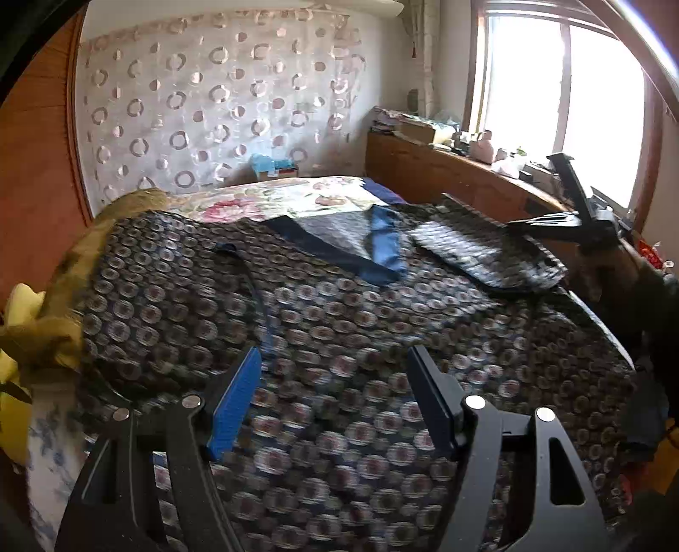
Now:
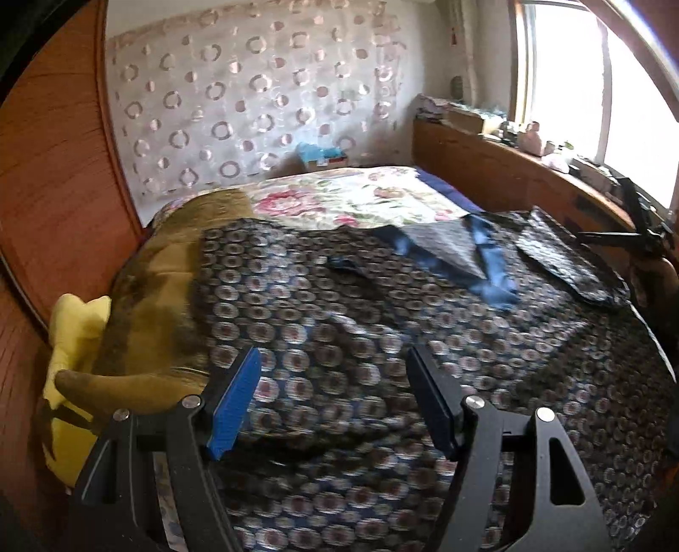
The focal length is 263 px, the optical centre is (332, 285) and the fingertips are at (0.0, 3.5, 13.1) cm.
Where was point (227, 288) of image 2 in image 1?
[117, 259]
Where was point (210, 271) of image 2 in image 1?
[110, 247]
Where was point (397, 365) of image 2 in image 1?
[238, 326]
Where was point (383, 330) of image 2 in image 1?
[235, 297]
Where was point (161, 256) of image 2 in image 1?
[83, 240]
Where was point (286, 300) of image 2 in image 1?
[164, 273]
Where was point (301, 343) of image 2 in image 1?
[158, 301]
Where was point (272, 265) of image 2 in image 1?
[161, 246]
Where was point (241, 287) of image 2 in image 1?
[129, 260]
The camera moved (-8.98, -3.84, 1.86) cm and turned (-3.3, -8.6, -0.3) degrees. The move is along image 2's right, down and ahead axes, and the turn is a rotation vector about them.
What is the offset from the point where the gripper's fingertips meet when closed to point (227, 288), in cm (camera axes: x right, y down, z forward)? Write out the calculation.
Same point in image 1: (117, 259)
Lens distortion: too large to triangulate
Depth by eye: about 19.1 cm
Right of the camera: about -8.1 cm
Down from the camera: about 0.2 cm
Offset = (right, down, depth) - fingertips = (-8.1, 0.2, 19.1) - (0.0, 3.5, 13.1) = (-8.1, -3.3, 6.0) cm
Would the fingertips close on that exact spot? no
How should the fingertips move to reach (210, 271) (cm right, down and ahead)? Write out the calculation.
Same point in image 1: (110, 247)
Lens distortion: too large to triangulate
Depth by eye: about 19.9 cm
Right of the camera: about -10.0 cm
Down from the camera: about -1.2 cm
Offset = (right, down, depth) - fingertips = (-10.0, -1.2, 19.9) - (0.0, 3.5, 13.1) = (-10.0, -4.7, 6.8) cm
Would the fingertips close on that exact spot? no
